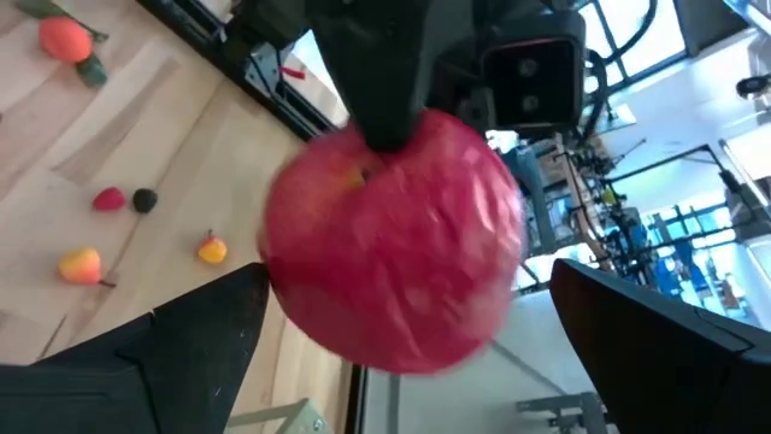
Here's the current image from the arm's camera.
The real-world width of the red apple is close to 6.5 cm.
